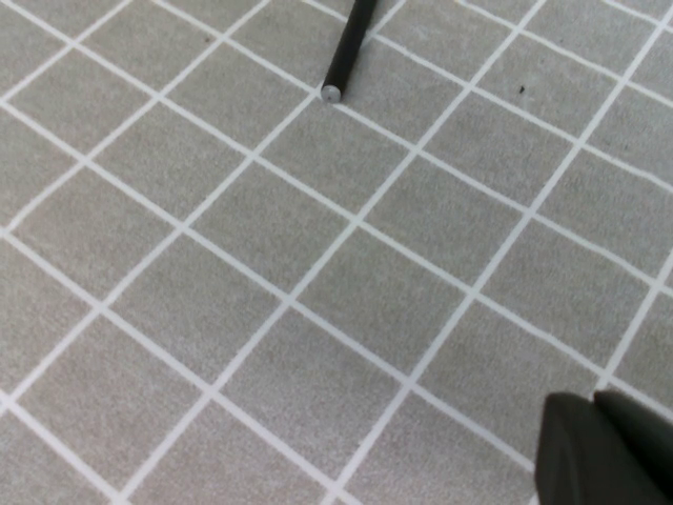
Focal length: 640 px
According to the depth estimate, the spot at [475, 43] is 30.8 cm from the camera.
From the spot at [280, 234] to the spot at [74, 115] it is 10.7 cm.
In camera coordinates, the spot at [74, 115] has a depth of 27.5 cm.
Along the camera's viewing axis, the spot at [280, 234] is 25.1 cm out.
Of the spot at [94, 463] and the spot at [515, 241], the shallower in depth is the spot at [94, 463].
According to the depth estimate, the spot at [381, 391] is 22.1 cm from the camera.
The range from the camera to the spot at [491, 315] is 23.7 cm.
